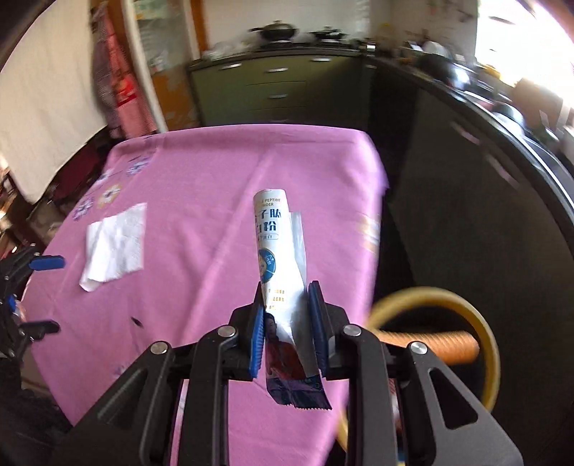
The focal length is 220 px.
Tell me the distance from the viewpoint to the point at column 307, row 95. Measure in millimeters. 1419 millimeters
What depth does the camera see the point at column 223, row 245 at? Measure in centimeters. 23.2 centimeters
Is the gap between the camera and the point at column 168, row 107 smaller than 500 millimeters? no
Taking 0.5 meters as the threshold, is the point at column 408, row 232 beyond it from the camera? yes
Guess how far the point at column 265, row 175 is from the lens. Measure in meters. 0.301 meters
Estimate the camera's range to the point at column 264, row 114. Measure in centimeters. 156.1 centimeters
